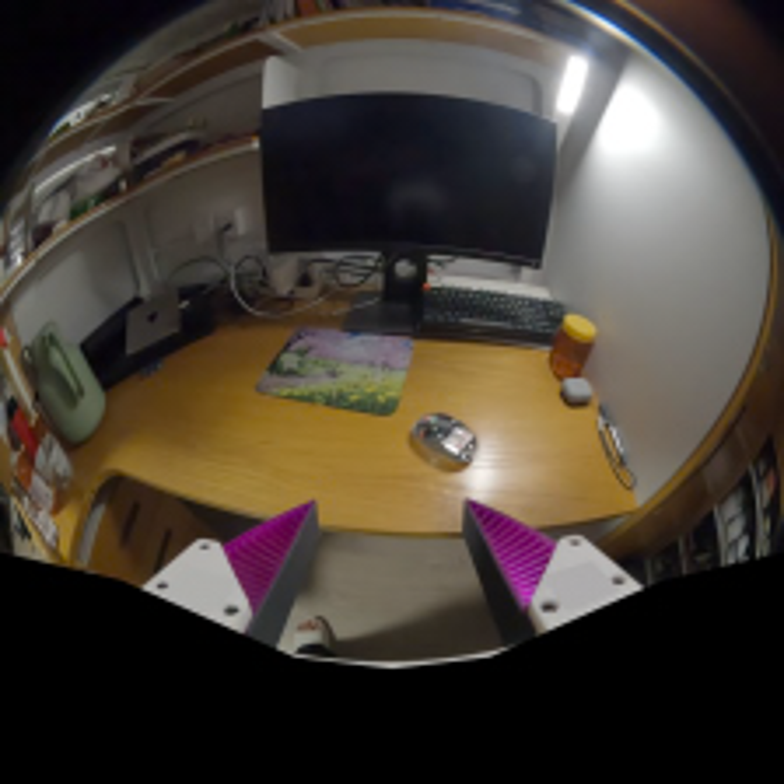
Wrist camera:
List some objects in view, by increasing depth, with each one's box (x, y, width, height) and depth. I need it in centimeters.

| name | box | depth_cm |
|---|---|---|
| silver computer mouse | [410, 413, 70, 56] | 42.3 |
| black computer monitor | [262, 94, 294, 172] | 43.7 |
| orange bottle | [550, 315, 45, 63] | 52.2 |
| colorful mouse pad | [256, 329, 157, 87] | 55.8 |
| silver laptop | [126, 290, 56, 64] | 61.1 |
| black keyboard | [420, 287, 144, 59] | 62.0 |

